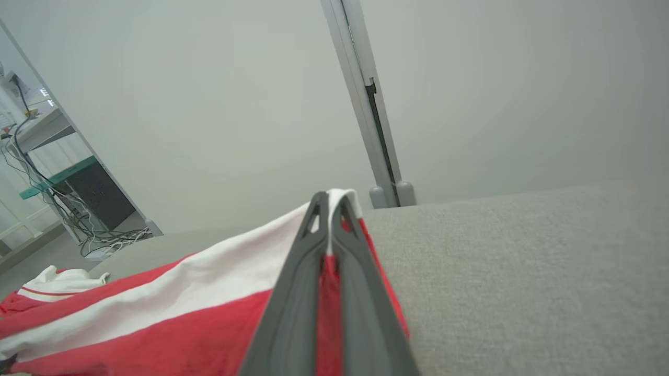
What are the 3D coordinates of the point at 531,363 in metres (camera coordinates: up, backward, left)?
(-0.113, -0.152, -0.126)

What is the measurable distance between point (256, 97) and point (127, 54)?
1.214ft

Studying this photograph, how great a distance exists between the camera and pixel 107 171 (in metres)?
0.918

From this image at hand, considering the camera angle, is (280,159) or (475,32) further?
(280,159)

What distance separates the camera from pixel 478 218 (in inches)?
11.24

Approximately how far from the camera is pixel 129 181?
3.018 feet

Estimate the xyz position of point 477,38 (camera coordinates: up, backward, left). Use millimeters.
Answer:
(252, -426, -250)

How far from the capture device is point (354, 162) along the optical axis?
2.027 ft

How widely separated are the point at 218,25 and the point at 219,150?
0.312 meters

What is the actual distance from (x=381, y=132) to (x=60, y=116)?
1.292 m

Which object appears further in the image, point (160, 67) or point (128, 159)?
point (128, 159)

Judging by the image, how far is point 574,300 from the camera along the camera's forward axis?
174 mm

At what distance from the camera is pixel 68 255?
65.97 inches

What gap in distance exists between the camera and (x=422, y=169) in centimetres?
58.5

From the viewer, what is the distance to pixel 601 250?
19.9 cm

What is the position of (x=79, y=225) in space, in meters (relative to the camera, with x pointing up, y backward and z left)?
(-0.294, -1.736, 1.804)

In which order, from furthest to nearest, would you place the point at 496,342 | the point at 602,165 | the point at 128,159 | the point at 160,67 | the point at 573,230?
the point at 128,159
the point at 160,67
the point at 602,165
the point at 573,230
the point at 496,342

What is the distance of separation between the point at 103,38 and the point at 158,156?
0.340 meters

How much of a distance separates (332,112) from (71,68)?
0.798m

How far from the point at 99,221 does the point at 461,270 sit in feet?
7.384

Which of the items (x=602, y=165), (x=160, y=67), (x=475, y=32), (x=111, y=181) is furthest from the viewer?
(x=111, y=181)

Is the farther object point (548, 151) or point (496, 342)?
point (548, 151)

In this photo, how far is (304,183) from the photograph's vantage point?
0.693m
